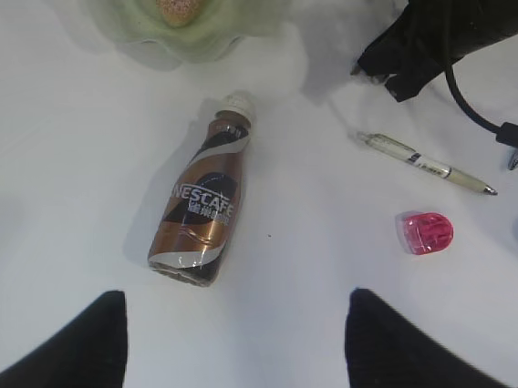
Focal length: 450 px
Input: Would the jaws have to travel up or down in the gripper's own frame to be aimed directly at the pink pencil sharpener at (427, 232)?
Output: Down.
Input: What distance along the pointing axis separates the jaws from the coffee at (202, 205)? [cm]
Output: 22 cm.
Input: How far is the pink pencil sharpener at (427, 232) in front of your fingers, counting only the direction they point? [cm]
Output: 28 cm.
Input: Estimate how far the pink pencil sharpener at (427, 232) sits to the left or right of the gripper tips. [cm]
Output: Right: 18 cm.
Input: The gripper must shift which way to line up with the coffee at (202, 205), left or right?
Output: Left.
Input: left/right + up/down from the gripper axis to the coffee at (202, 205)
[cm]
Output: Left: 2 cm, down: 5 cm.
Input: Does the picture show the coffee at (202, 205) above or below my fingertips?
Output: Above.
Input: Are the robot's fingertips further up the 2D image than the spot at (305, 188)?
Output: No.
